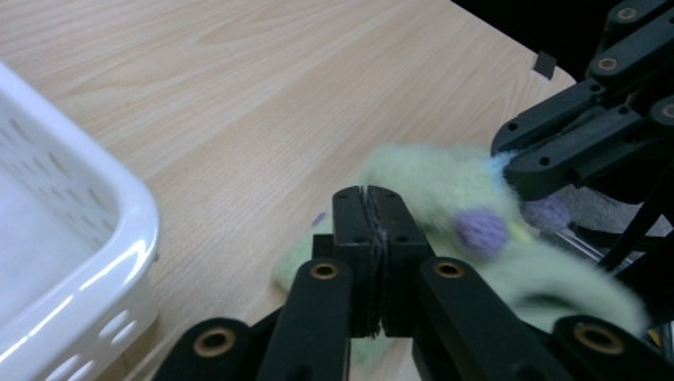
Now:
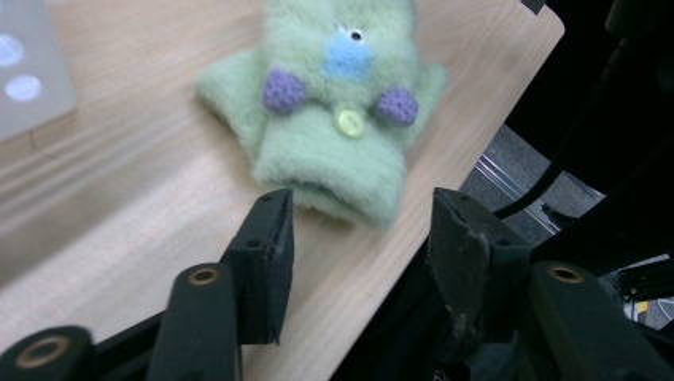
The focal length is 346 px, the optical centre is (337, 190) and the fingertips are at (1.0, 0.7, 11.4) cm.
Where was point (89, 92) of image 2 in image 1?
[165, 289]
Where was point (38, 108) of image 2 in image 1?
[131, 337]
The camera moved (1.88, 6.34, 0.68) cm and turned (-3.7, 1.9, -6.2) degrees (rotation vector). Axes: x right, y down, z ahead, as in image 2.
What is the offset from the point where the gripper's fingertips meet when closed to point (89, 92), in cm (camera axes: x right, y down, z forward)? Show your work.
In image 1: (165, 289)
Lens distortion: small
Without the rotation = (165, 289) rotated by (3.7, -1.9, 6.2) degrees = (145, 247)
Parallax in y = 247 - 92 = 155 px
Pixels from centre = 247 - 190 = 57 px
Depth = (focal length * move down - pixels from centre * move ahead) / parallax = (346 * 6.34 - 57 * 0.68) / 155 = (2193.64 - 38.76) / 155 = 2154.88 / 155 = 13.9 cm
Right of the camera = (x - centre x) * depth / focal length = (89 - 337) * 13.9 / 346 = -10.0 cm
Down from the camera = (y - centre y) * depth / focal length = (92 - 190) * 13.9 / 346 = -3.9 cm
Offset = (right, down, depth) - fingertips = (-10.0, -3.9, 13.9) - (1.0, 0.7, 11.4) = (-11.0, -4.6, 2.5) cm
Is that point where the fingertips would close? no
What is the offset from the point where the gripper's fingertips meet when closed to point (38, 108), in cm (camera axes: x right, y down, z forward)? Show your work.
In image 1: (131, 337)
Lens distortion: small
Without the rotation = (131, 337) rotated by (3.7, -1.9, 6.2) degrees = (107, 291)
Parallax in y = 291 - 108 = 183 px
Pixels from centre = 291 - 190 = 101 px
Depth = (focal length * move down - pixels from centre * move ahead) / parallax = (346 * 6.34 - 101 * 0.68) / 183 = (2193.64 - 68.68) / 183 = 2124.96 / 183 = 11.6 cm
Right of the camera = (x - centre x) * depth / focal length = (38 - 337) * 11.6 / 346 = -10.0 cm
Down from the camera = (y - centre y) * depth / focal length = (108 - 190) * 11.6 / 346 = -2.7 cm
Offset = (right, down, depth) - fingertips = (-10.0, -2.7, 11.6) - (1.0, 0.7, 11.4) = (-11.0, -3.4, 0.2) cm
Is that point where the fingertips would close? no
